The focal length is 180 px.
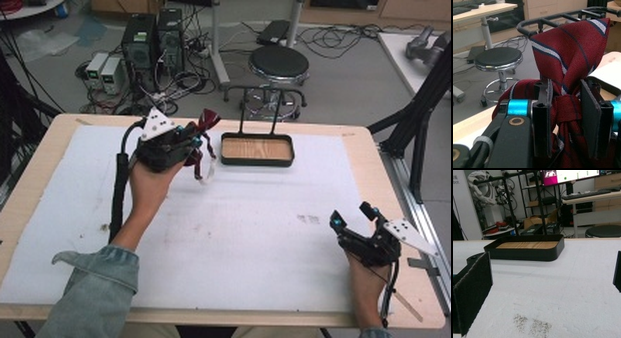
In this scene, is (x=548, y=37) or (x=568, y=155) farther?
(x=548, y=37)

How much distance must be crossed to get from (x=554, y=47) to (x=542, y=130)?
0.06 meters

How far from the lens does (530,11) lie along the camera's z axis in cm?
280.7

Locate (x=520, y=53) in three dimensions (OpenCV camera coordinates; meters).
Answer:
(-0.109, -0.211, 1.220)

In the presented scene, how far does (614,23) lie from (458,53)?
6.464 feet

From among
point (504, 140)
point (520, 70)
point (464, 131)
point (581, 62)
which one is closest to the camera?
point (504, 140)

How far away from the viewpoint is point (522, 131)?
6.2 centimetres

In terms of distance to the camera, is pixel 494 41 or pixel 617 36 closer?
pixel 617 36

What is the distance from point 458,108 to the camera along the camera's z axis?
1.44 metres

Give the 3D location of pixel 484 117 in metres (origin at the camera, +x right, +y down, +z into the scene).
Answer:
(-0.110, 0.071, 0.383)

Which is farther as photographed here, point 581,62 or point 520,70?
point 520,70

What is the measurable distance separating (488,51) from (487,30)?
0.66 meters

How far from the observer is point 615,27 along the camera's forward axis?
1.91m

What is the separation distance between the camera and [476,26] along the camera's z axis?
1.80 metres

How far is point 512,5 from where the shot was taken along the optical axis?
60.50 inches

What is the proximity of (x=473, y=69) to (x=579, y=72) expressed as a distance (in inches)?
79.69

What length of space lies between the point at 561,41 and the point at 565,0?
11.001 feet

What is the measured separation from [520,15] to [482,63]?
1.91 metres

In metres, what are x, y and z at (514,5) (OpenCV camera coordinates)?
(-0.184, -0.665, 1.524)

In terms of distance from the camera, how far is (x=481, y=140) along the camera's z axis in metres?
0.07

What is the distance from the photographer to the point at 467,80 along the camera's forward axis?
179.1 centimetres

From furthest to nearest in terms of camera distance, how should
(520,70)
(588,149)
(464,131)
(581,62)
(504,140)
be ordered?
(520,70) → (464,131) → (581,62) → (588,149) → (504,140)

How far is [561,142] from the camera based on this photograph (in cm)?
8.9
